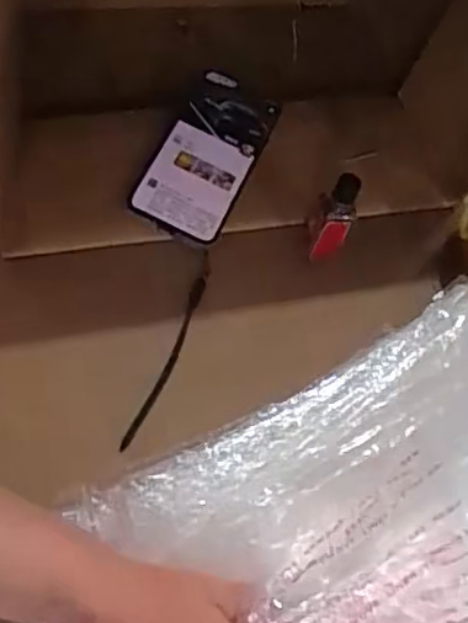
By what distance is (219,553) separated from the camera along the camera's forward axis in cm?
43.7

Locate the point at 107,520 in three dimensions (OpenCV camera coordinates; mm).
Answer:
(-75, 122, 450)

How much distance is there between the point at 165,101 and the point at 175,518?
13.45 inches

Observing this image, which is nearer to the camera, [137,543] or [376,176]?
[137,543]

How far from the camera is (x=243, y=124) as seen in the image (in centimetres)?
60.2

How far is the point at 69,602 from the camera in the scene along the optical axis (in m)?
0.393

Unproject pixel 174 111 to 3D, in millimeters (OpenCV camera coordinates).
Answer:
(-50, -167, 607)

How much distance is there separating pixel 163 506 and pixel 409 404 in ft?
0.543

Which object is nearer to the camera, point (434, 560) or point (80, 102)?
point (434, 560)

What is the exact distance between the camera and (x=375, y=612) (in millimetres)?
372

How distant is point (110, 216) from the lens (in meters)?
0.565

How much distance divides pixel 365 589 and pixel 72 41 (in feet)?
1.771

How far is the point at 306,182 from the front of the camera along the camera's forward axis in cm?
65.9

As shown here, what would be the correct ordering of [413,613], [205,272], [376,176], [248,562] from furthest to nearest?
[376,176] > [205,272] > [248,562] > [413,613]

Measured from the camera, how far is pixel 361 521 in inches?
15.39

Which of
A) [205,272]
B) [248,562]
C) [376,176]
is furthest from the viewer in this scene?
[376,176]

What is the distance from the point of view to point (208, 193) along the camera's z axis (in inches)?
22.73

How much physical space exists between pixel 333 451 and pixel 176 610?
0.136 metres

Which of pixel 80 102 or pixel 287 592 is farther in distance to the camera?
pixel 80 102

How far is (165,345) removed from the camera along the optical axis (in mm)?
564

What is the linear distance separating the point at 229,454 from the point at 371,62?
0.397 m

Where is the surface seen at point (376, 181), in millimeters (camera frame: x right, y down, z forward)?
(126, -115, 650)

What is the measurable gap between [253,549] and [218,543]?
0.020 m
